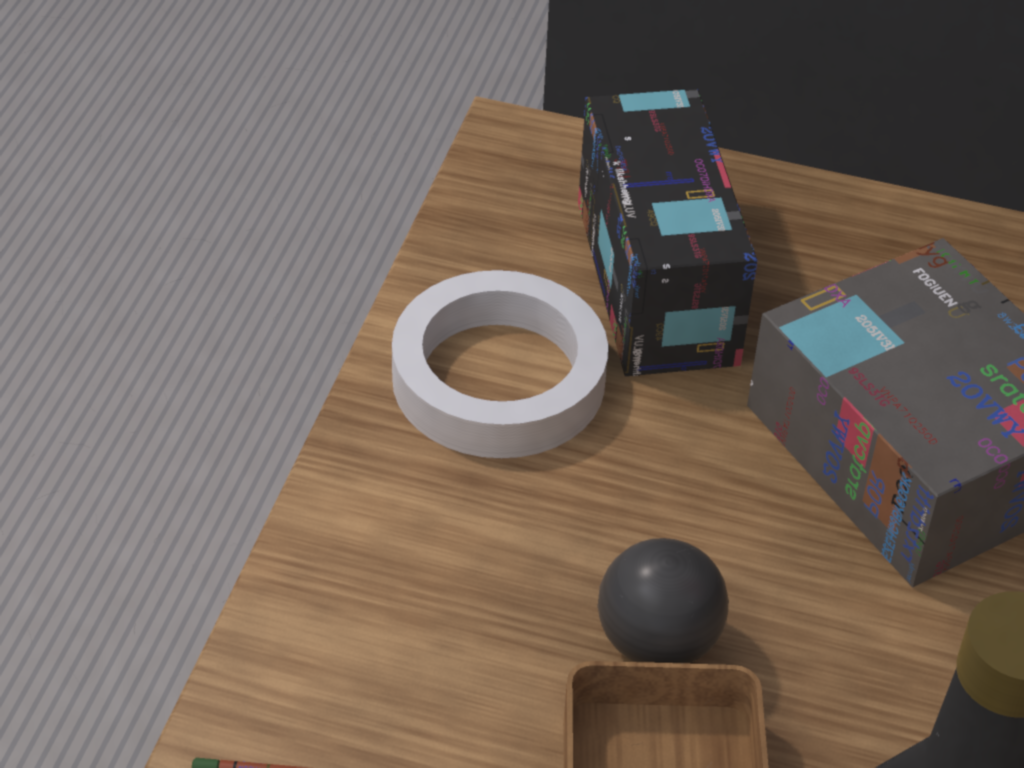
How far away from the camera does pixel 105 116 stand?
93.63 inches

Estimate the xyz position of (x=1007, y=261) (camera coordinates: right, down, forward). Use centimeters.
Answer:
(26.2, -6.5, 111.8)

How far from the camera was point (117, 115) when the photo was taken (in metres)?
2.380

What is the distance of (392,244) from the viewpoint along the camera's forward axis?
2.247m

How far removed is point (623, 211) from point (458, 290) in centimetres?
9.4

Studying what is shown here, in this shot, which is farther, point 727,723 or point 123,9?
point 123,9

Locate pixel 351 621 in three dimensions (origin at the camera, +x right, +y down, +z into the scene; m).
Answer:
(-0.071, 0.106, 0.940)

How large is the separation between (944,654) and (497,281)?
0.290m

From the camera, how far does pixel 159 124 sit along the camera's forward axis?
7.781ft

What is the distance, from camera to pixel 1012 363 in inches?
38.35

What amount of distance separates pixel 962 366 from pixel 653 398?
15.5cm

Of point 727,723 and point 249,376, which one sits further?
point 249,376

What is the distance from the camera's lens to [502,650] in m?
0.932

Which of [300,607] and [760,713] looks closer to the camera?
[760,713]

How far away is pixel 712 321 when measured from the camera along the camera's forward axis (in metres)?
1.030

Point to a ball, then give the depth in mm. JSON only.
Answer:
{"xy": [663, 602], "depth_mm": 889}

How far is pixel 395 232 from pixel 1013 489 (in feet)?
4.498

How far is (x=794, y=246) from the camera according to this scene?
1121 millimetres
